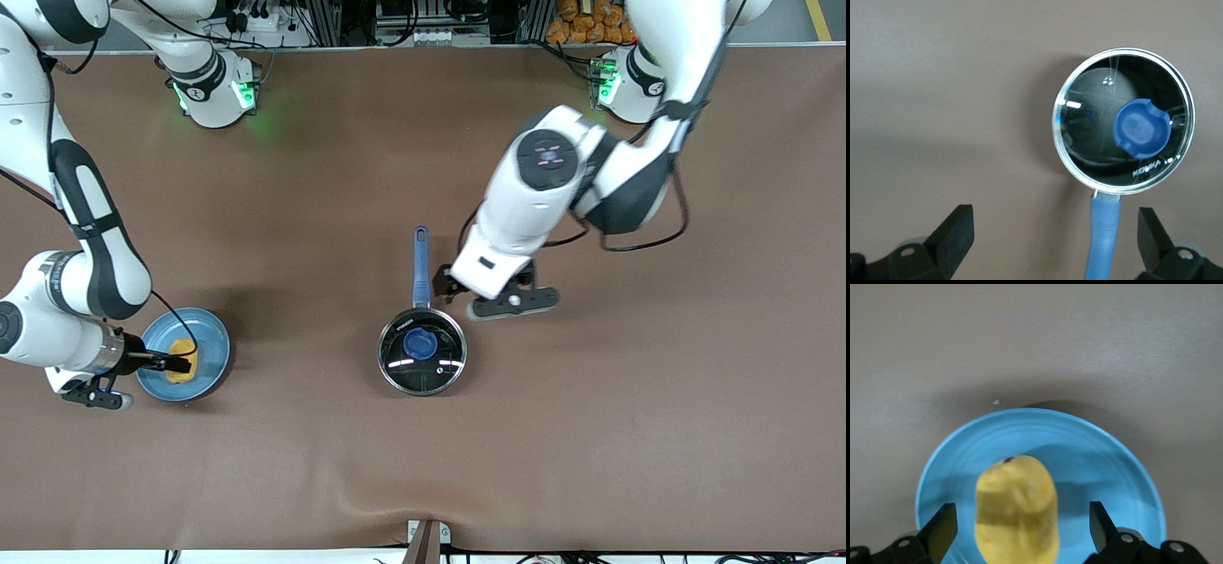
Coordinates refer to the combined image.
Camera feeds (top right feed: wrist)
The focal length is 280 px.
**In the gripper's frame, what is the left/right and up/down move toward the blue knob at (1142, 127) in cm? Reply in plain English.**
Shift 8.0 cm right and 4.1 cm up.

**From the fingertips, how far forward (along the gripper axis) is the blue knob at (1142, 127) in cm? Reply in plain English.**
12.4 cm in the pointing direction.

